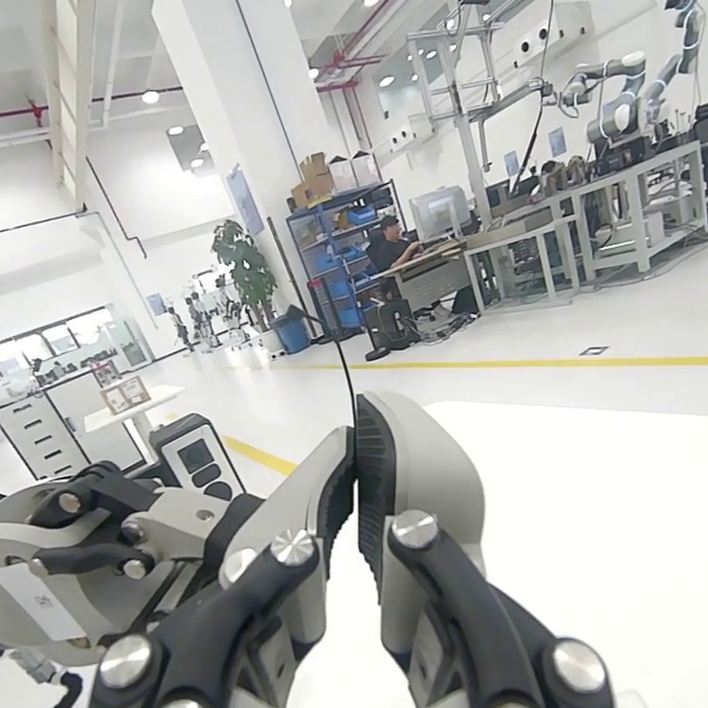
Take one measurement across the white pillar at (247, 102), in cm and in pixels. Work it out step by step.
Physical size ≈ 117.5 cm
Opposite edges: (197, 122), (309, 78)
Size in pixels = √((309 − 197)² + (122 − 78)²) = 120 px
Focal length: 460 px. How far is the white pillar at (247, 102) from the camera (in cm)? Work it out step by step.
Distance = focal length × physical size / size in pixels = 460 × 117.5 / 120 = 450.4 cm
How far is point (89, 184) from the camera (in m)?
6.175
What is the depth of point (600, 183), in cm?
329.0
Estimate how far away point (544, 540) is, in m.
0.405
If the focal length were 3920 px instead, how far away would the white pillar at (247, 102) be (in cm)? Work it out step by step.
Distance = focal length × physical size / size in pixels = 3920 × 117.5 / 120 = 3838.3 cm
